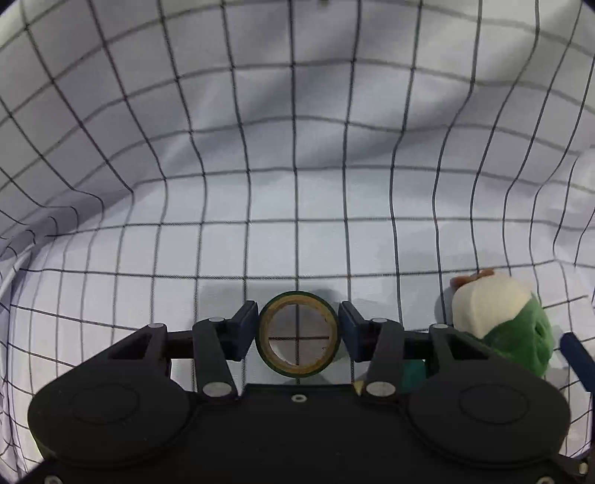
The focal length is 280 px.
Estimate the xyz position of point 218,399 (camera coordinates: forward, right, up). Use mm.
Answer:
(56, -19, -37)

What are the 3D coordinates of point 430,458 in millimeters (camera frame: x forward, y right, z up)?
(36, 25, -41)

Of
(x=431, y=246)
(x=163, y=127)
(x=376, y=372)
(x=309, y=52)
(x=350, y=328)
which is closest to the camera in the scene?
(x=376, y=372)

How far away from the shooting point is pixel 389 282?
0.623 feet

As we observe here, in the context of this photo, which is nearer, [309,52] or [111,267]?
[309,52]

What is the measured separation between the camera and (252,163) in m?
0.217

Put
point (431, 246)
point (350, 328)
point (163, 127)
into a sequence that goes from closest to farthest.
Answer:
point (350, 328)
point (163, 127)
point (431, 246)

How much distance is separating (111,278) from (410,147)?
0.259 m

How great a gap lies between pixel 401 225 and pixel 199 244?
15.5cm

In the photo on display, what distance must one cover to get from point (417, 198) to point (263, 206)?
12.4 cm

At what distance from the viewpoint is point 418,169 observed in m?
0.206

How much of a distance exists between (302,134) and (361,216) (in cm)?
7.7

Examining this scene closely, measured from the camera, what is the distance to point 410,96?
0.508ft

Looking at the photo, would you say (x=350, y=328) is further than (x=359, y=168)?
No

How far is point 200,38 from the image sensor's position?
0.418 ft

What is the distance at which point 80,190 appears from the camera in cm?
18.2

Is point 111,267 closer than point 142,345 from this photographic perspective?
No

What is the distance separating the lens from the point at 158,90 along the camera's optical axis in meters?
0.149

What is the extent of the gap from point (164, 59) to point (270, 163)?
0.117 m

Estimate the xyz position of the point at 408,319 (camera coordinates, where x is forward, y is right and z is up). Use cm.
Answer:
(17.9, 7.5, -5.4)

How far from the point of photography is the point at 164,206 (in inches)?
8.24

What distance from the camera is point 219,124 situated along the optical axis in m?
0.189

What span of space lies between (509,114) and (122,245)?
1.055 ft
